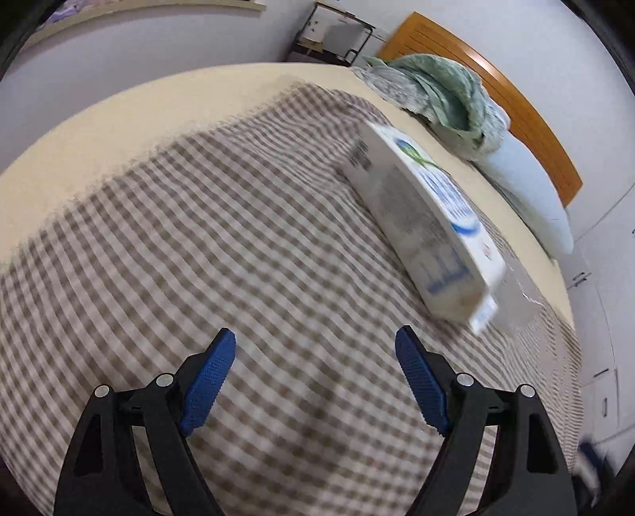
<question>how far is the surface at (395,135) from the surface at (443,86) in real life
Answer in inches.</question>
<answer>Approximately 28.7 inches.</answer>
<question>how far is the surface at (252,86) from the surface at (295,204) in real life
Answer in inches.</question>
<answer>Approximately 11.9 inches.</answer>
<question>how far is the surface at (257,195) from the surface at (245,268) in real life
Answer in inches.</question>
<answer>Approximately 2.8 inches.</answer>
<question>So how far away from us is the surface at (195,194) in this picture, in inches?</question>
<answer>The depth is 6.8 inches.</answer>
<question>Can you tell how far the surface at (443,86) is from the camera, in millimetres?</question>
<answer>598 millimetres or so.</answer>
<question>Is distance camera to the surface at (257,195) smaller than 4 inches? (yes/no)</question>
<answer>no</answer>
